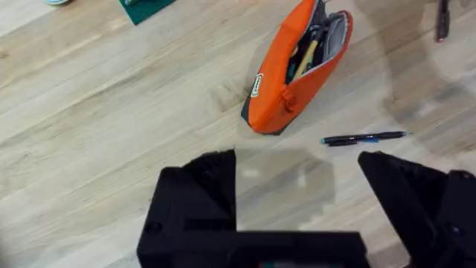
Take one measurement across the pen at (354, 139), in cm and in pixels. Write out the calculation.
Physical size ~ 14.5 cm
Opposite edges: (321, 142), (407, 135)
Size in pixels = sqrt((407 - 321)**2 + (142 - 135)**2) = 86 px
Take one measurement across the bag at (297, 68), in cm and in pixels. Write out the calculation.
Physical size ~ 10.0 cm
Opposite edges: (266, 53), (324, 82)
Size in pixels = sqrt((324 - 266)**2 + (82 - 53)**2) = 65 px
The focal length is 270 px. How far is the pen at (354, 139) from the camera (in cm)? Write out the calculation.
Depth = focal length * physical size / size in pixels = 270 * 14.5 / 86 = 45.5 cm
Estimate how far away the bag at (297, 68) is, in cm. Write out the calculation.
Depth = focal length * physical size / size in pixels = 270 * 10.0 / 65 = 41.5 cm
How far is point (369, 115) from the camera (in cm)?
46.0
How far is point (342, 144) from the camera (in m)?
0.45
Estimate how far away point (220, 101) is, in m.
0.47
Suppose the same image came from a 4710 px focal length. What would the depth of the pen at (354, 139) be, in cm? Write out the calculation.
Depth = focal length * physical size / size in pixels = 4710 * 14.5 / 86 = 794.1 cm
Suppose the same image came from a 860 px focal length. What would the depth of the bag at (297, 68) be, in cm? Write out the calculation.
Depth = focal length * physical size / size in pixels = 860 * 10.0 / 65 = 132.3 cm
